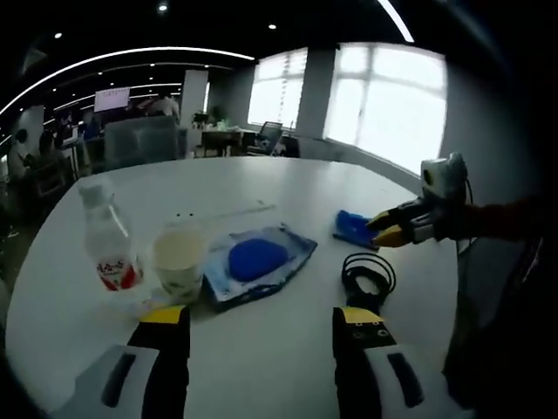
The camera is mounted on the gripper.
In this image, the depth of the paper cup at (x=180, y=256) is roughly 19.8 centimetres.
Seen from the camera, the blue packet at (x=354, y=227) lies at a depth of 42.5 centimetres.
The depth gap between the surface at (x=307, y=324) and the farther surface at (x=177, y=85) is 369.6 centimetres.
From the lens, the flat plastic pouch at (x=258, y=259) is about 30.2 centimetres away.
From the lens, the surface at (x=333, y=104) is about 240.4 centimetres away.
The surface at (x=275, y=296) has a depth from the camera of 25.8 centimetres.
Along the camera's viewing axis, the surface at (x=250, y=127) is 428.5 centimetres out.
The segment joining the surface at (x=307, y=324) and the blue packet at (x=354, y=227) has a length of 28.6 centimetres.
